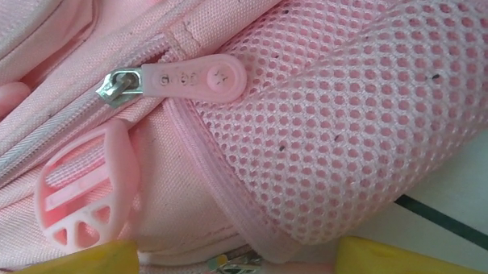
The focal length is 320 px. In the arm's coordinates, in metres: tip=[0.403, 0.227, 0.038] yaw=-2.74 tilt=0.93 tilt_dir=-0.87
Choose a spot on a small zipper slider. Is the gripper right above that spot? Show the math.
Small zipper slider: pixel (238, 263)
Spot straight below the gripper: (238, 256)
Gap right in the image ≈ -0.001 m
Gap up in the image ≈ -0.002 m
Image right, in the arm's axes = (cos(yaw), sin(yaw)) = (cos(-2.74), sin(-2.74)) = (-0.920, -0.391)
Image up, in the arm's axes = (-sin(yaw), cos(yaw)) = (0.391, -0.920)
Move = gap right · image right + gap up · image up = -0.001 · (-0.920, -0.391) + (-0.002) · (0.391, -0.920) = (0.000, 0.002) m
New position = tip + move = (0.403, 0.227) + (0.000, 0.002) = (0.403, 0.229) m
Distance to move = √(0.000² + 0.002²) = 0.002 m
Lined up (within 0.02 m)? 0.002 < 0.02, so yes
